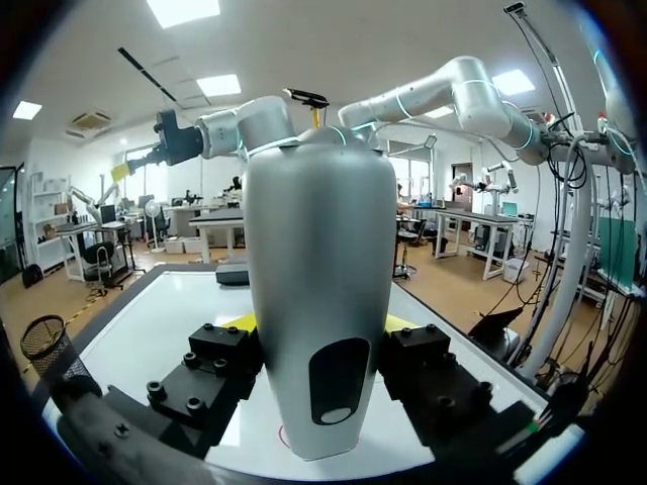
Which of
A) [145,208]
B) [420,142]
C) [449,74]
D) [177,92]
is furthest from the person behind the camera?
[420,142]

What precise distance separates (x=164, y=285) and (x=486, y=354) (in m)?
0.635

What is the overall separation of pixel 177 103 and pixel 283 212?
4.052 meters

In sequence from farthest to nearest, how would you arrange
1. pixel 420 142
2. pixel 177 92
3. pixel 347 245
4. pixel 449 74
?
pixel 420 142 > pixel 177 92 > pixel 449 74 > pixel 347 245

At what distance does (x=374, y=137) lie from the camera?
0.598 m

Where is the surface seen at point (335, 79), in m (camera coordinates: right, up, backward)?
(0.186, 2.272, -2.480)

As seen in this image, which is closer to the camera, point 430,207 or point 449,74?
point 449,74

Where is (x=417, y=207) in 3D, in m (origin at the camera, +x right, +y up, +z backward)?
(1.796, 0.545, -3.753)

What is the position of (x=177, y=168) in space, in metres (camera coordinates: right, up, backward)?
(-3.668, 1.727, -4.314)

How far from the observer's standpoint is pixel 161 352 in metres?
0.196

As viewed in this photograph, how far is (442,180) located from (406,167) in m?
1.231

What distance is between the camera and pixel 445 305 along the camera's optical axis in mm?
1665

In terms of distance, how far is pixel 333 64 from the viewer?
2071 mm

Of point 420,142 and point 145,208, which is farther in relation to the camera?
point 420,142

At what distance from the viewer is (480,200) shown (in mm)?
4597

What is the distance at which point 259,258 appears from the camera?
71 mm

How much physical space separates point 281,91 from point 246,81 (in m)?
0.651

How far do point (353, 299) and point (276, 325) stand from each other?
30 millimetres

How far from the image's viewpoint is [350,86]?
268.2 centimetres

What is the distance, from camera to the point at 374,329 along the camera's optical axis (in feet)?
0.251

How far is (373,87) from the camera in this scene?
2.649 meters

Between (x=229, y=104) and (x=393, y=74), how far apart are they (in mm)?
2747

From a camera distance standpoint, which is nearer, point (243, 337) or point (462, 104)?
point (243, 337)
